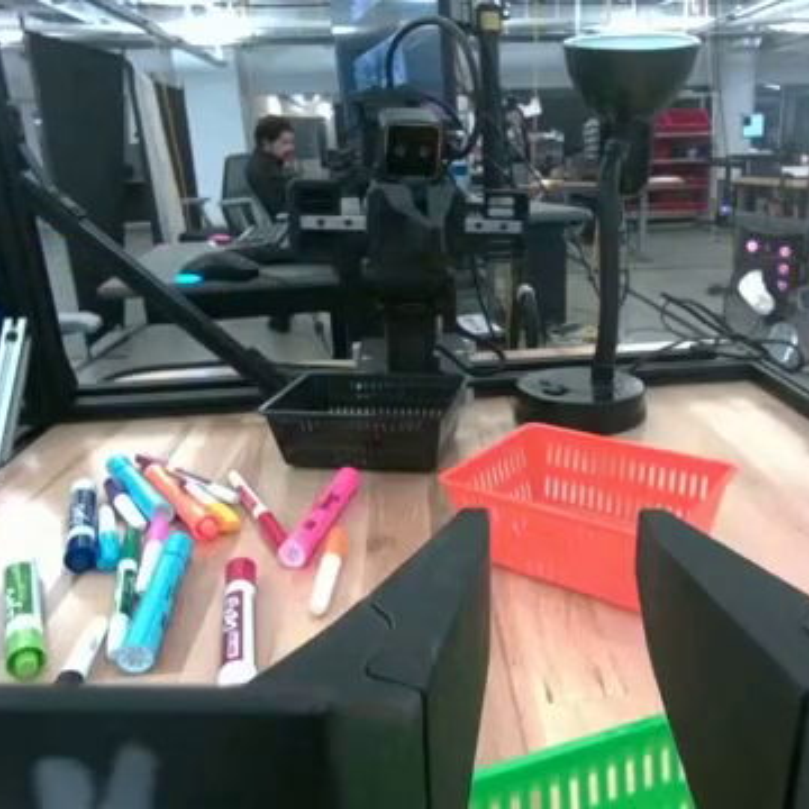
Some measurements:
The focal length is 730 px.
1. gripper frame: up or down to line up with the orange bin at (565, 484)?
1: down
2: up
1
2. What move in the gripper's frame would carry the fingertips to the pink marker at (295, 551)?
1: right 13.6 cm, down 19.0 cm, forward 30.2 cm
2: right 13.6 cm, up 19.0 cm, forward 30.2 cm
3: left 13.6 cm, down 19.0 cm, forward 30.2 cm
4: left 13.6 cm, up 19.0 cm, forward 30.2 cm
3
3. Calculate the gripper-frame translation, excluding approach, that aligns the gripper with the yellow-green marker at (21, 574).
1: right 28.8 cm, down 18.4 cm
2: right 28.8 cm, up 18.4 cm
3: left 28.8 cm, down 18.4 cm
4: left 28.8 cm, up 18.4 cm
3
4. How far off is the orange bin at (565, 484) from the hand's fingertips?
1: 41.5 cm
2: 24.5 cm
1
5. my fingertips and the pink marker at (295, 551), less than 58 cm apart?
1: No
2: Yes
2
